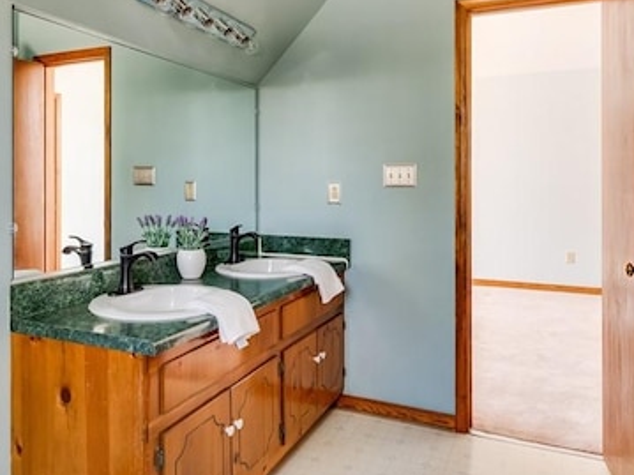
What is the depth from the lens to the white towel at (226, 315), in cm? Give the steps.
Edge pixels: (200, 286), (249, 340)
Actual span parallel to the image plane ≈ 22.8 cm
Apparent span = √((249 - 200)² + (340 - 286)²) = 73 px
Focal length ≈ 500 px
Depth = focal length × actual span / apparent span = 500 × 22.8 / 73 = 156.2 cm
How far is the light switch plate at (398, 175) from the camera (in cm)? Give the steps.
Edge pixels: (382, 175), (417, 175)
Actual span parallel to the image plane ≈ 17.6 cm
Apparent span = 417 - 382 = 35 px
Depth = focal length × actual span / apparent span = 500 × 17.6 / 35 = 251.4 cm
